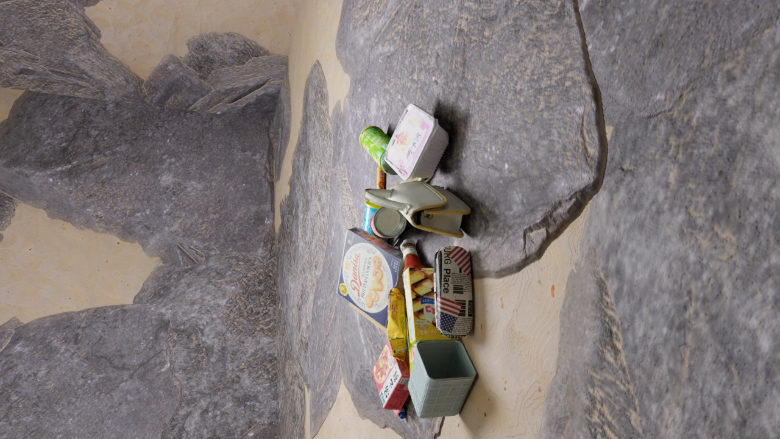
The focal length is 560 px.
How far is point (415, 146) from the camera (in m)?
1.126
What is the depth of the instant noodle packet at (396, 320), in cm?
120.6
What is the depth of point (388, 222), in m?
1.208
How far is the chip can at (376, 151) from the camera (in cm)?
139.0
